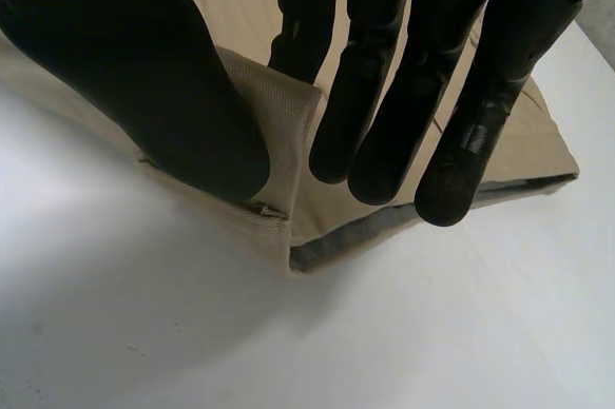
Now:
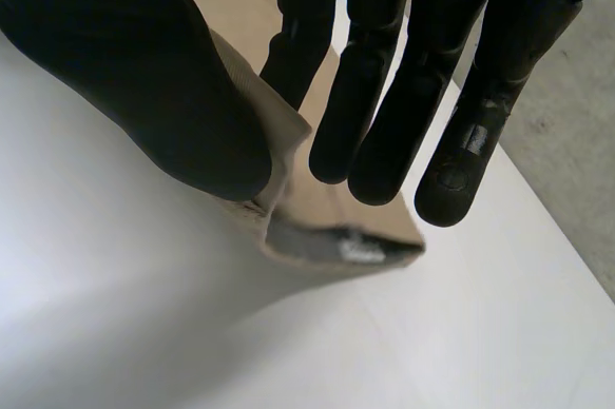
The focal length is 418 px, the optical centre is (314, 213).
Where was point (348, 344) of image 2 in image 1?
[461, 303]
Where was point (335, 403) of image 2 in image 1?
[451, 384]
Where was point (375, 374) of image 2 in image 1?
[498, 346]
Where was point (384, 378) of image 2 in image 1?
[511, 352]
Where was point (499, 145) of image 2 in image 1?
[613, 72]
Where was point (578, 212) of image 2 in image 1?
out of view
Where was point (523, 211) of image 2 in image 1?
out of view
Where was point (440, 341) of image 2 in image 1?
[574, 304]
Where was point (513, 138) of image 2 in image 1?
out of view
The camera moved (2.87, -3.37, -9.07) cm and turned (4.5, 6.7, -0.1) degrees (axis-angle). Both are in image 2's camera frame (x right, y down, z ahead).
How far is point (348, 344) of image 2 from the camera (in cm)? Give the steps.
In image 1: (461, 303)
Lens distortion: small
Corrected for the turn = (461, 303) rotated by (-4.5, -6.7, 0.1) degrees = (410, 335)
Shift in x = 410 - 348 = 62 px
Pixels from centre = 410 - 314 = 96 px
Depth = (focal length * move right - pixels from centre * move ahead) / shift = (418 * 2.87 - 96 * (-9.07)) / 62 = (1199.66 - (-870.72)) / 62 = 2070.38 / 62 = 33.4 cm
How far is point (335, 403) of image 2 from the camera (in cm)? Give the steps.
In image 1: (451, 384)
Lens distortion: small
Corrected for the turn = (451, 384) rotated by (-4.5, -6.7, 0.1) degrees = (402, 418)
Shift in x = 402 - 335 = 67 px
Pixels from centre = 402 - 314 = 88 px
Depth = (focal length * move right - pixels from centre * move ahead) / shift = (418 * 2.87 - 88 * (-9.07)) / 67 = (1199.66 - (-798.16)) / 67 = 1997.82 / 67 = 29.8 cm
